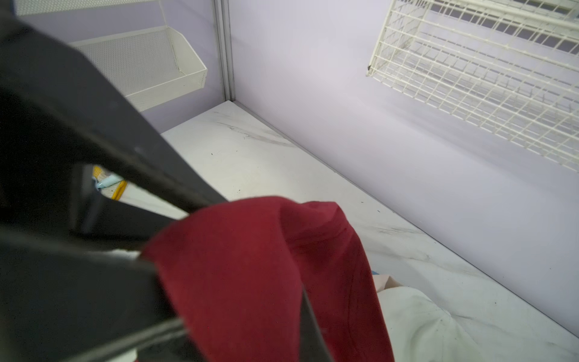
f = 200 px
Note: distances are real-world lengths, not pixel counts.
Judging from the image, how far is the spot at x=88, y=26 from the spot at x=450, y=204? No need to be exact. ~79 centimeters.
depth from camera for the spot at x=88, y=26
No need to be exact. ~38 centimeters.
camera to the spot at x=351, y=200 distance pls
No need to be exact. ~51 centimeters.
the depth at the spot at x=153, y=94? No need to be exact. ~40 centimeters.
